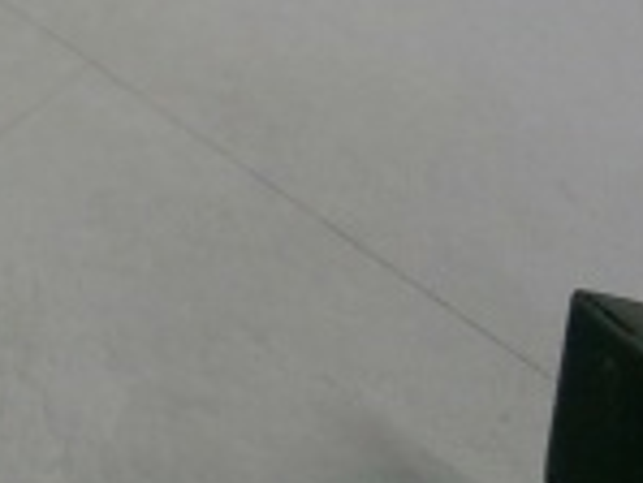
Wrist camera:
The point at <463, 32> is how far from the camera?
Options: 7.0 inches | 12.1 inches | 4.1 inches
7.0 inches
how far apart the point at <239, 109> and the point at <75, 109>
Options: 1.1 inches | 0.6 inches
1.1 inches
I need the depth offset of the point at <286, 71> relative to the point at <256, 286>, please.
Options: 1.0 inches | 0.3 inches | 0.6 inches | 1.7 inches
1.0 inches
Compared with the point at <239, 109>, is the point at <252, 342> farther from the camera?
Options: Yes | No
No
